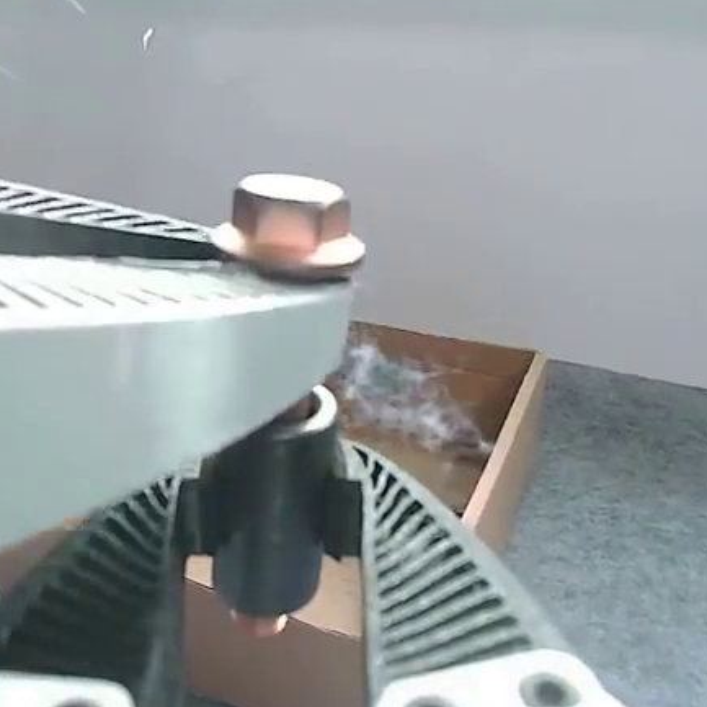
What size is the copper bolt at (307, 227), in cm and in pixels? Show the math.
True span ≈ 1.6 cm
Edge pixels: (232, 215), (353, 235)
Span in the image = √((353 - 232)² + (235 - 215)²) = 123 px
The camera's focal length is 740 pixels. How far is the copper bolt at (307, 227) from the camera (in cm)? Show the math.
Distance from the camera = focal length × true span / span in the image = 740 × 1.6 / 123 = 9.6 cm
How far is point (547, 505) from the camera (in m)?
0.360
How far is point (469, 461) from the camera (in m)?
0.390
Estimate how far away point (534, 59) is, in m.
0.402
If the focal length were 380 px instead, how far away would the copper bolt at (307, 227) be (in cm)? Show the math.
Distance from the camera = focal length × true span / span in the image = 380 × 1.6 / 123 = 4.9 cm
